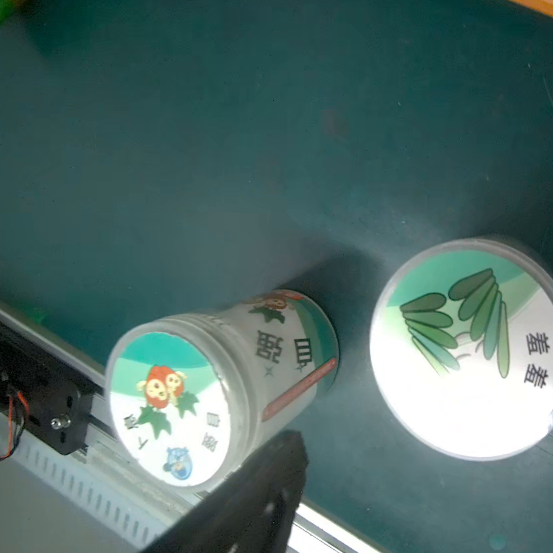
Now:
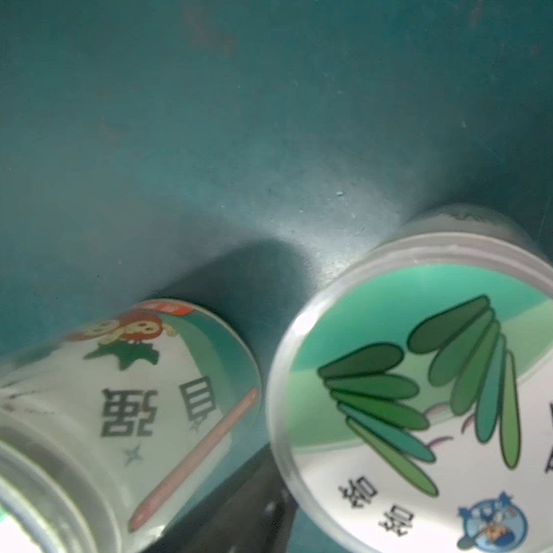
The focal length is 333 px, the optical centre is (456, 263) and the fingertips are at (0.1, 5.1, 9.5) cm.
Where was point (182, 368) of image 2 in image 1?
[296, 329]
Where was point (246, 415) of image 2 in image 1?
[327, 374]
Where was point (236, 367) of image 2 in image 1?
[325, 338]
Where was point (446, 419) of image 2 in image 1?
[467, 342]
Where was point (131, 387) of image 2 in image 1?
[270, 333]
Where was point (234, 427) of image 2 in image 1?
[320, 380]
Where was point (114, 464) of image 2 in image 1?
[260, 373]
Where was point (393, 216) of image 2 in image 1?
[437, 238]
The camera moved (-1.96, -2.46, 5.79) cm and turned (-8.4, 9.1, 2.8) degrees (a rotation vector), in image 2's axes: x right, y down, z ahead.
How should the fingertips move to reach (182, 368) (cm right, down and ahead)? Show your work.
In image 1: (296, 329)
Lens distortion: small
Without the rotation = (296, 329) rotated by (8.4, -9.1, -2.8) degrees = (232, 293)
Shift in y = 293 - 368 = -75 px
Pixels from centre = 293 - 263 = 30 px
Depth = (focal length · move down - pixels from centre · move ahead) / shift = (333 · (-2.46) - 30 · 5.79) / (-75) = (-819.18 - 173.7) / (-75) = -992.88 / (-75) = 13.2 cm
Right of the camera ≈ -10.9 cm
Down from the camera ≈ 3.9 cm
From the fingertips = (right, down, depth) - fingertips = (-10.9, 3.9, 13.2) - (0.1, 5.1, 9.5) = (-11.0, -1.2, 3.7) cm
Between the fingers? no
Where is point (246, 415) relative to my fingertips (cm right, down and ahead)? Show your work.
In image 1: (327, 374)
Lens distortion: small
Without the rotation = (327, 374) rotated by (8.4, -9.1, -2.8) degrees = (273, 336)
Shift in y = 336 - 415 = -79 px
Pixels from centre = 336 - 263 = 73 px
Depth = (focal length · move down - pixels from centre · move ahead) / shift = (333 · (-2.46) - 73 · 5.79) / (-79) = (-819.18 - 422.67) / (-79) = -1241.85 / (-79) = 15.7 cm
Right of the camera ≈ -10.0 cm
Down from the camera ≈ 6.7 cm
From the fingertips = (right, down, depth) - fingertips = (-10.0, 6.7, 15.7) - (0.1, 5.1, 9.5) = (-10.1, 1.6, 6.2) cm
Between the fingers? no
